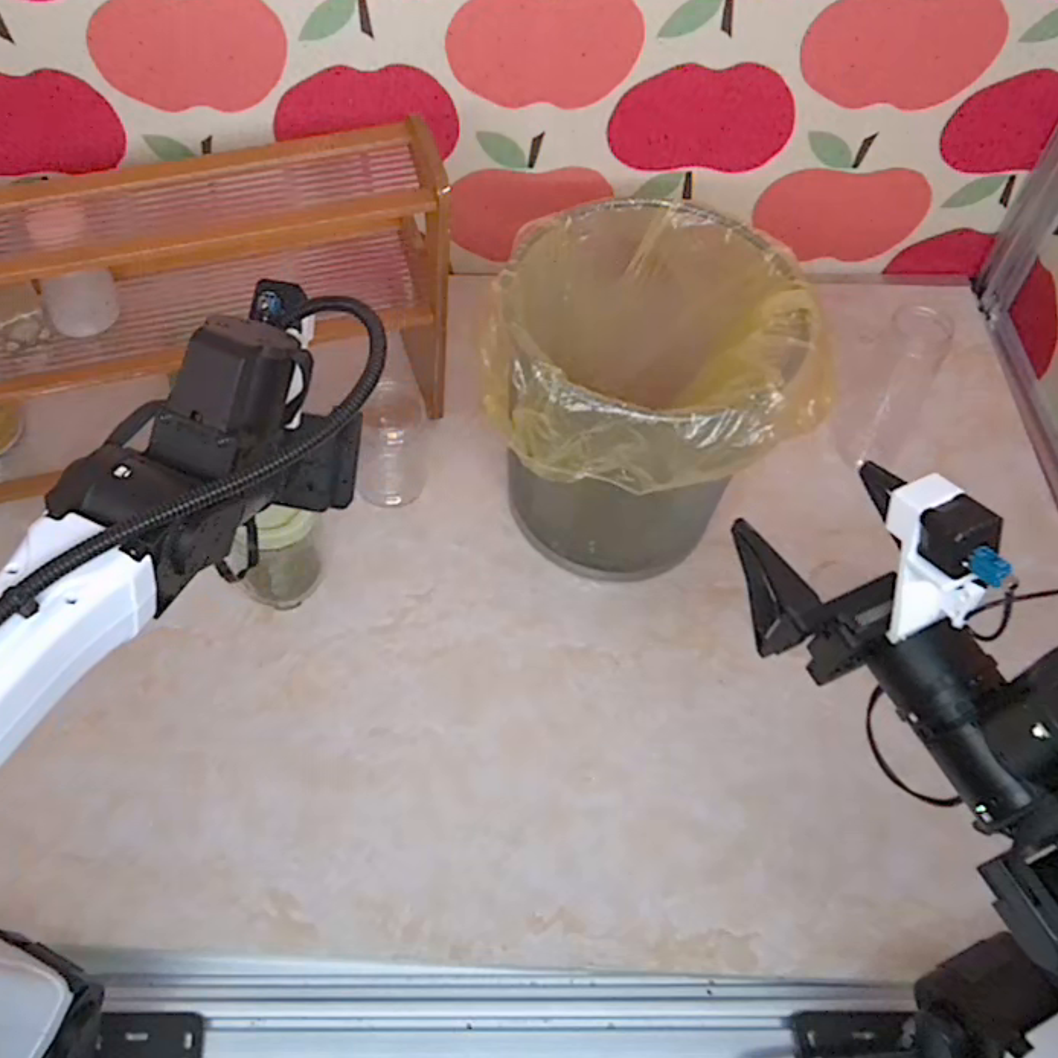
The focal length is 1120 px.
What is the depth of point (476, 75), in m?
1.083
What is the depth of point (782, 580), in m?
0.630
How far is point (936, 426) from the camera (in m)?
1.116
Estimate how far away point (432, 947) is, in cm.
80.6
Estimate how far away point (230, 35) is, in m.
1.046
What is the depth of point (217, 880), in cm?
83.5
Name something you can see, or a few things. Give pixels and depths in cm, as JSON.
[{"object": "small glass jar on shelf", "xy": [29, 340], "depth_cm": 96.4}, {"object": "white bottle on shelf", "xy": [81, 302], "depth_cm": 97.1}, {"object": "metal mesh trash bin", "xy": [577, 523], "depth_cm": 97.3}]
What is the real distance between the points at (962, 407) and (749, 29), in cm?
43.5
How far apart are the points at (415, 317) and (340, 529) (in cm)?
21.3
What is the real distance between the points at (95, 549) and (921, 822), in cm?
69.3
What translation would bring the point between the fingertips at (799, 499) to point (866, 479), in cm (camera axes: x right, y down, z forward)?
4.5, -1.2, 0.8
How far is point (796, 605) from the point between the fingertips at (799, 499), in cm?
10.0
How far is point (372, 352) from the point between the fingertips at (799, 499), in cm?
28.6
